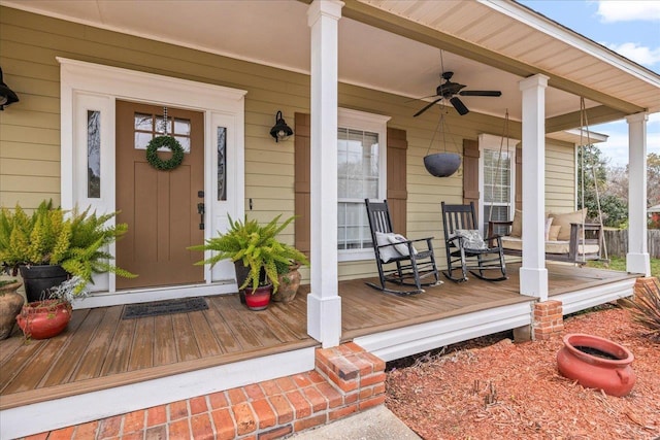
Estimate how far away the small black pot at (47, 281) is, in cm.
217.8
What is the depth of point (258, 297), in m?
2.77
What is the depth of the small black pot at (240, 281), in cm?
287.9
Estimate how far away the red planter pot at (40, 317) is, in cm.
203.3
